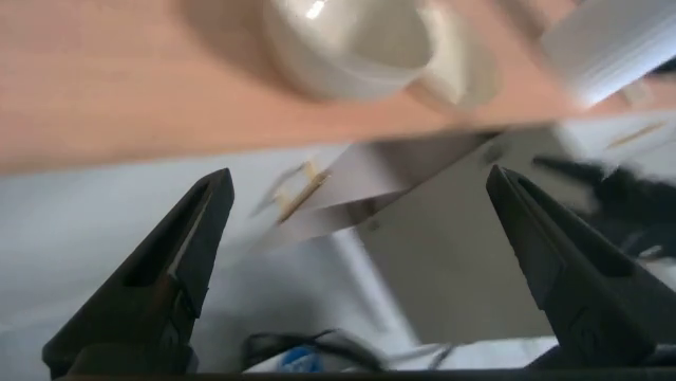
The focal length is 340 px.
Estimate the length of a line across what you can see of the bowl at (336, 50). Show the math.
Real span ~ 12.4 cm
Edge pixels: (273, 50), (433, 50)
Span in pixels = 433 - 273 = 160 px
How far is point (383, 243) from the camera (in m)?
0.959
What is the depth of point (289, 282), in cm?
99.6
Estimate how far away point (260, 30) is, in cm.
27.0
